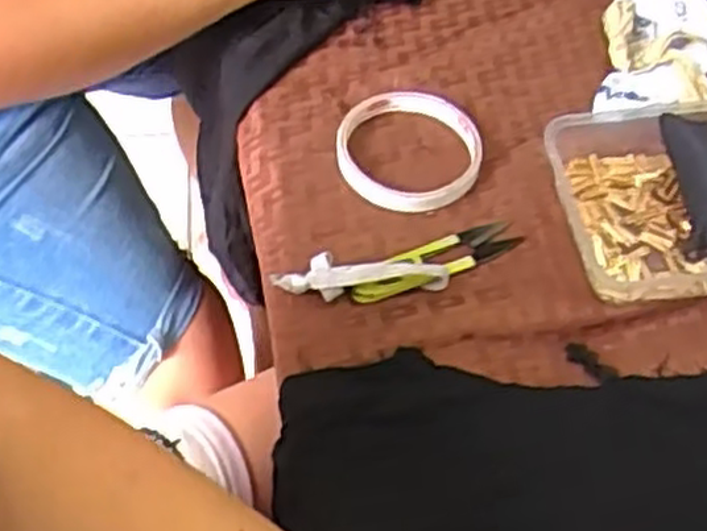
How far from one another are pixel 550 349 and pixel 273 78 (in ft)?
0.81

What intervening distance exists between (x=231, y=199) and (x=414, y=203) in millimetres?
142

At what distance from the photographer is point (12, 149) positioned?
2.229 ft

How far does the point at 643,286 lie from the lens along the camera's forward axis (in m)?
0.48

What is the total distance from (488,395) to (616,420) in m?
0.07

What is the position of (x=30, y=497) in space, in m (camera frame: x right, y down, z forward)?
(-0.114, 0.082, 0.325)

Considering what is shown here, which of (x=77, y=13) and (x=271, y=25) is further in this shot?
(x=271, y=25)

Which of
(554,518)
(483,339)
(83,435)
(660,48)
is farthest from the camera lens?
(660,48)

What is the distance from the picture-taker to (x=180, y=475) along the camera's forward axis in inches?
13.97

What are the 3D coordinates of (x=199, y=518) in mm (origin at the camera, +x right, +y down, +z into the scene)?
(-58, 95, 342)

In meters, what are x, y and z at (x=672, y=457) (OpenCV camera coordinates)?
(0.156, 0.094, 0.442)

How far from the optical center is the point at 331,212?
51.4cm

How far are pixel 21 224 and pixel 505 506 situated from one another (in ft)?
1.40

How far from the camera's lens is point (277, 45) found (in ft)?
1.87

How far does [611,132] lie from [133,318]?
1.237 ft

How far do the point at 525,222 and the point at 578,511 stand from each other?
6.55 inches

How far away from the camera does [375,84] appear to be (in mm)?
560

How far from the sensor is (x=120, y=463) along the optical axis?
34.2 cm

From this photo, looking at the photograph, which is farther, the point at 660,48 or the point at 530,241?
the point at 660,48

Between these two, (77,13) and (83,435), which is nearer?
(83,435)

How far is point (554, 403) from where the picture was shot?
1.497 ft

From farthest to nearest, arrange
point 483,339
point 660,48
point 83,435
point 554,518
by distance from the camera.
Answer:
point 660,48
point 483,339
point 554,518
point 83,435

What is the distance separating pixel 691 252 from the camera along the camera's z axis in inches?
19.54
